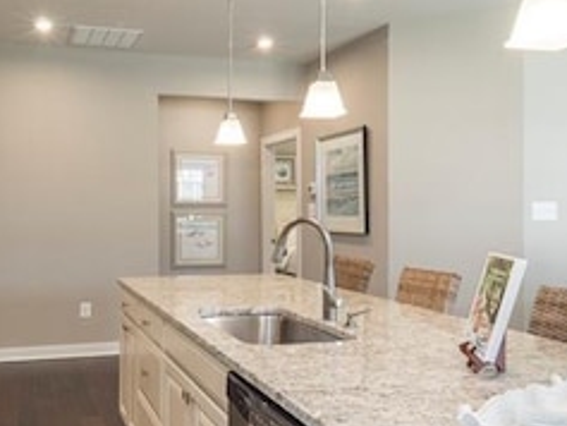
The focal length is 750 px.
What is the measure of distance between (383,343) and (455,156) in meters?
3.48

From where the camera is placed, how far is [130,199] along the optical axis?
638 centimetres

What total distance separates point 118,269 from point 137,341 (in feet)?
10.1

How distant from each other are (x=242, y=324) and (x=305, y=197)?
144 inches

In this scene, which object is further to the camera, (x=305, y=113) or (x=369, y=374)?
(x=305, y=113)

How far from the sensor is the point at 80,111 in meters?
6.25

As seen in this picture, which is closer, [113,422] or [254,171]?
[113,422]

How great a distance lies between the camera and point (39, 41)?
5.98 metres

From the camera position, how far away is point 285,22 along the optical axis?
5544mm

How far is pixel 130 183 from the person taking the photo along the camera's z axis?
639 cm

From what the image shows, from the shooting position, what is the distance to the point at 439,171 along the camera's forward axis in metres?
5.45

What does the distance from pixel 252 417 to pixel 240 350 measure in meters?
0.34

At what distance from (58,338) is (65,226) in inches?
37.5

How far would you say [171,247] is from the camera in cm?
691

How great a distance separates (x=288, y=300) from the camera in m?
3.24

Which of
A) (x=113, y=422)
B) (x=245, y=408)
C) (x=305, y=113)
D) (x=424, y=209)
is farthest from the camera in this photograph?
(x=424, y=209)

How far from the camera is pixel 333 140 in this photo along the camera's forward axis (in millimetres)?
6141

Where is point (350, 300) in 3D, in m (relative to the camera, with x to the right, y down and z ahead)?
(0.28, 0.39, 3.28)

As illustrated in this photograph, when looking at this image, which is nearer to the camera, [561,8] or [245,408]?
[245,408]

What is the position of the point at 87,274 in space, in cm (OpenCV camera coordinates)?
(-168, 53, 623)

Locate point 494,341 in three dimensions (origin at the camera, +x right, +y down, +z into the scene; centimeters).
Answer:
(48, 30, 173)

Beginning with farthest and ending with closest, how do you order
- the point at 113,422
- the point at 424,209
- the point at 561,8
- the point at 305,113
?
the point at 424,209 → the point at 113,422 → the point at 305,113 → the point at 561,8

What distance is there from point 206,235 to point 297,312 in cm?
417
